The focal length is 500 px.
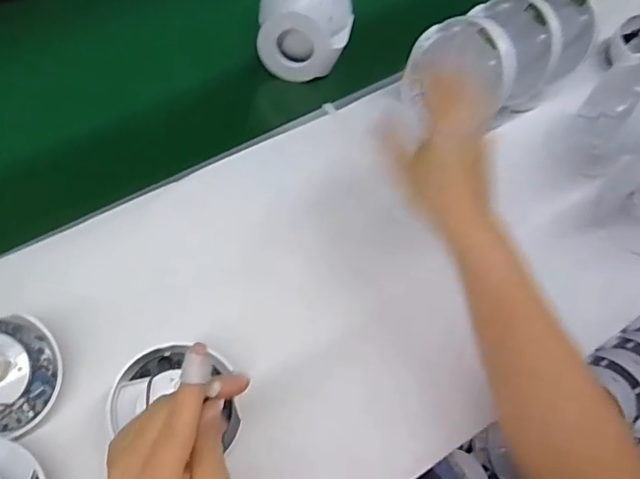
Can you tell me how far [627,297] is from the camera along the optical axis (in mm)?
583

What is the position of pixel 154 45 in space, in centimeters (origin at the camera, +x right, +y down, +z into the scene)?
(-29.9, -33.9, 90.7)

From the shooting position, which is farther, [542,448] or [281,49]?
[281,49]

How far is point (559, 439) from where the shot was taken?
361 mm

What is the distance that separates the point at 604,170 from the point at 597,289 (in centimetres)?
13.5

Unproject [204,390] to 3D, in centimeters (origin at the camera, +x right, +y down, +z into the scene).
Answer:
(-6.3, 8.1, 25.3)

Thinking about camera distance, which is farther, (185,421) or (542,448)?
(542,448)

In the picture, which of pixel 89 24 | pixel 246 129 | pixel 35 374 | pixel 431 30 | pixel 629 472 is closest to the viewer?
pixel 629 472

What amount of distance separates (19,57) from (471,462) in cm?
91.3

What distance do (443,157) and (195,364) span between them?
0.927 ft

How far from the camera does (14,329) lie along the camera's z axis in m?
0.409

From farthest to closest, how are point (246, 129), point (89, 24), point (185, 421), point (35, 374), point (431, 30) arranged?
point (89, 24) → point (246, 129) → point (431, 30) → point (35, 374) → point (185, 421)

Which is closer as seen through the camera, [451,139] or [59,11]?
[451,139]

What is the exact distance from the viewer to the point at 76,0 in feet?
2.601

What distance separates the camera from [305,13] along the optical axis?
0.596 meters

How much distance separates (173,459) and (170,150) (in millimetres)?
527

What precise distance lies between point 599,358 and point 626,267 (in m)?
0.271

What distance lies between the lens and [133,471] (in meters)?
0.247

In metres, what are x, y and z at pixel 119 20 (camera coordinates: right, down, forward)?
(-0.339, -0.361, 0.853)

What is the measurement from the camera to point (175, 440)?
24.1 cm

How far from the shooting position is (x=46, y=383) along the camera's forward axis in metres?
0.380

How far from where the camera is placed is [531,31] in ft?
1.956

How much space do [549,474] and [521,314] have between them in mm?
118
